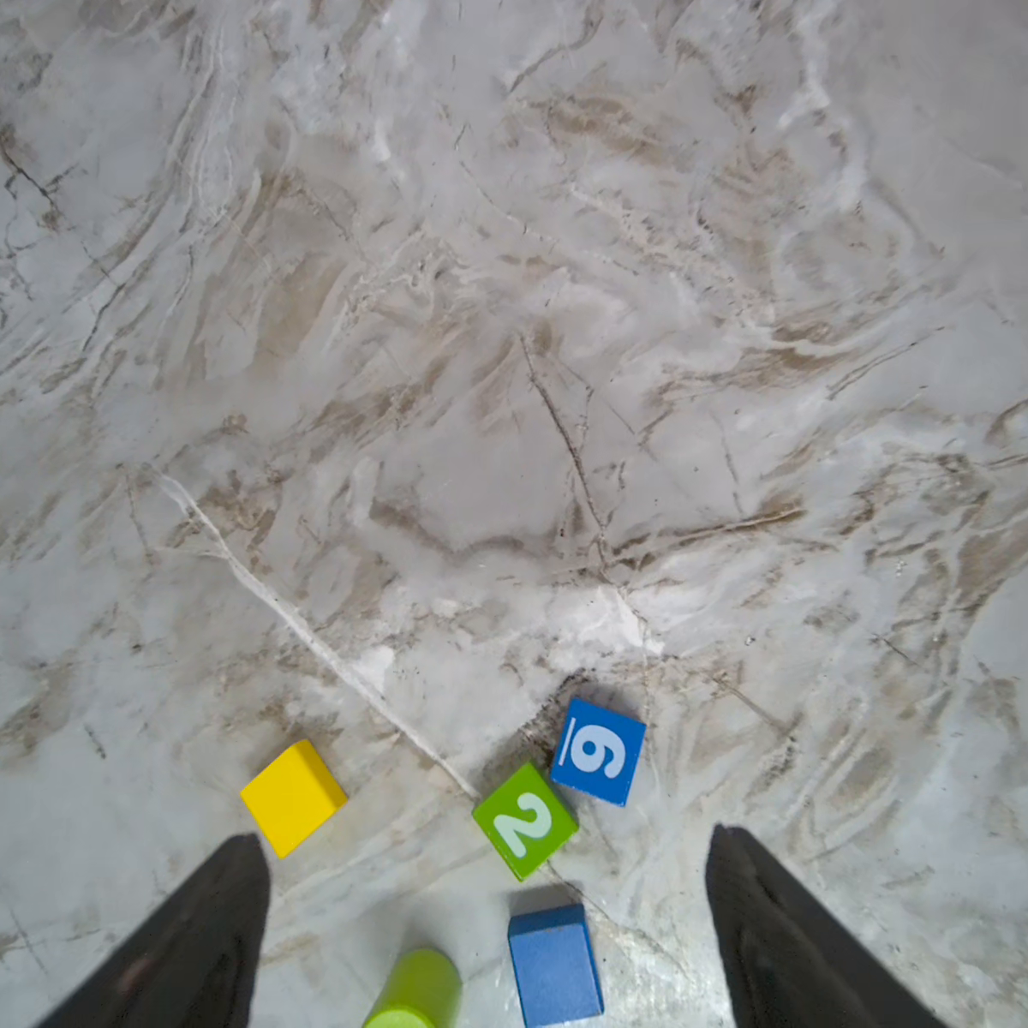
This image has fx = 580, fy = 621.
### If you measured straight from the green cube seen at (526, 819) to the numbered blue cube seen at (594, 765) with a ruler, what would you get (cm)? Write numbers in words.
Three centimetres.

### Before I pick it up, is the green cube seen at (526, 819) wider than 4 centimetres? True or false?
False.

### 1 centimetre wide hole, the numbered blue cube seen at (594, 765) pass or not
True or false?
False.

### Need depth of the green cube seen at (526, 819) from the camera. Give it in cm. Write numbers in words.
Twenty-two centimetres.

